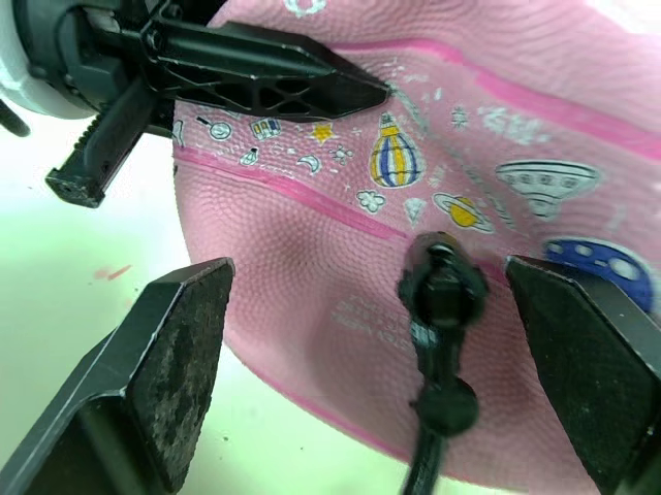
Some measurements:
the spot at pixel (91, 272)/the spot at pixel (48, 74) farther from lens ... spot at pixel (91, 272)
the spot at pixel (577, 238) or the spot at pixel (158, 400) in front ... spot at pixel (158, 400)
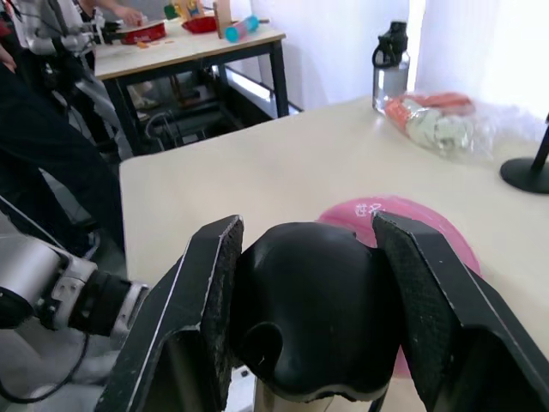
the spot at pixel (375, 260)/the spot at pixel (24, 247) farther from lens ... spot at pixel (24, 247)
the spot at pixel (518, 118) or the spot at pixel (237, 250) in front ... spot at pixel (237, 250)
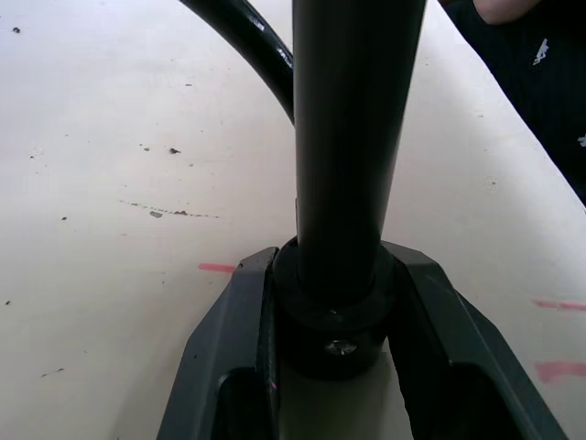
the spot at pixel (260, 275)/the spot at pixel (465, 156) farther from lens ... spot at pixel (465, 156)
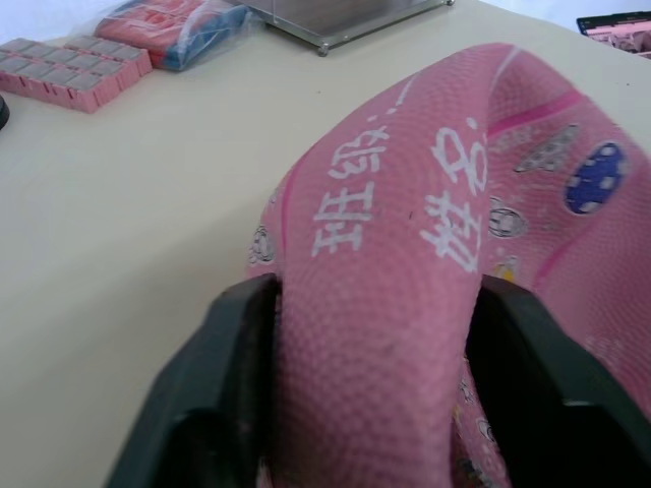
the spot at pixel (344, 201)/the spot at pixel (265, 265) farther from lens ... spot at pixel (265, 265)
